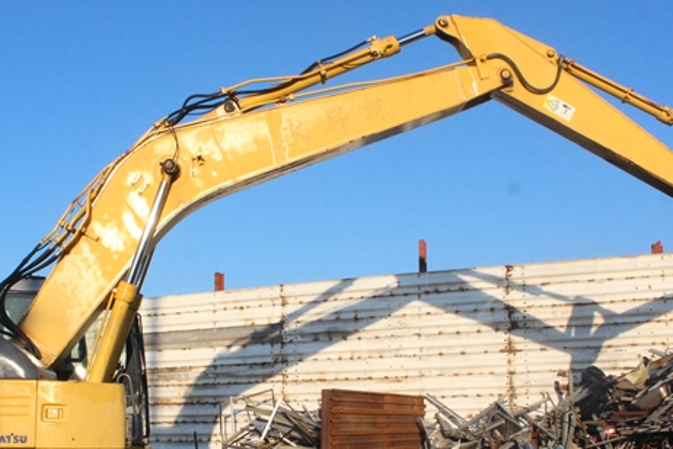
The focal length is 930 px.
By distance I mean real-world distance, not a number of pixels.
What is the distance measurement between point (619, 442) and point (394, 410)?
3.14 meters

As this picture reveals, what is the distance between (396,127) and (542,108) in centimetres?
149

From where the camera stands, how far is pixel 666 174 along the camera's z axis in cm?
947

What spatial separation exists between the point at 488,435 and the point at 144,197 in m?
6.99

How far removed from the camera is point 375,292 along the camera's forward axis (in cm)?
1577

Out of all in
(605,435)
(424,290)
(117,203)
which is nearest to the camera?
(117,203)

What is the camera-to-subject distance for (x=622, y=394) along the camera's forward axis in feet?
41.9

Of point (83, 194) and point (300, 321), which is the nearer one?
point (83, 194)

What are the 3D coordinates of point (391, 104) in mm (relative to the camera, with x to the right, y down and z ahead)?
(530, -1171, 9180)

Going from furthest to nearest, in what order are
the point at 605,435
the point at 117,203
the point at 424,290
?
the point at 424,290 → the point at 605,435 → the point at 117,203

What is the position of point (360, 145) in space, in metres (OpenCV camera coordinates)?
(0.23, -0.78, 9.25)

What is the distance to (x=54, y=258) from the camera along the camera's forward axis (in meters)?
8.76

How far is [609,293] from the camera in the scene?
14502 millimetres

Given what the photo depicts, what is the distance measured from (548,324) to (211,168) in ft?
25.1

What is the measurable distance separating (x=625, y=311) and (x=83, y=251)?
898 cm

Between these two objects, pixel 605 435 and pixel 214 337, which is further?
pixel 214 337

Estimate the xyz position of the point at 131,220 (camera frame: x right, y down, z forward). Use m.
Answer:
(-1.92, -0.03, 8.67)

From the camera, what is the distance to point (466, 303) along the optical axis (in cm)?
1513

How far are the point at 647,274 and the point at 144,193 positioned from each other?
873cm

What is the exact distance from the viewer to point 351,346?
1574 cm

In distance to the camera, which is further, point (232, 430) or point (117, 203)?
point (232, 430)

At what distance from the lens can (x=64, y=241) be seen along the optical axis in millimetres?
8697

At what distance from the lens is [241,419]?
16.1m
